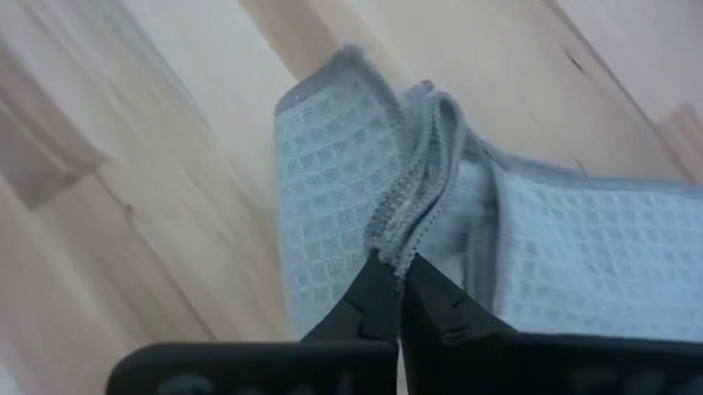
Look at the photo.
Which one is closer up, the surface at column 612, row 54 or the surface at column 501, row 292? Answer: the surface at column 501, row 292
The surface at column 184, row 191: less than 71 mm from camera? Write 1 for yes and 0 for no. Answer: 0
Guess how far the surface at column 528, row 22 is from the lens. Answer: 187 mm
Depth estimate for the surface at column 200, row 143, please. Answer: 170 mm
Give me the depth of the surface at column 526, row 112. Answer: 181 mm
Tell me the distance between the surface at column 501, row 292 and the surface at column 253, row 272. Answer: 105 mm
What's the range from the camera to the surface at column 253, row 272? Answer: 165 mm
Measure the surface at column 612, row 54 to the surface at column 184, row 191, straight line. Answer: 221 mm
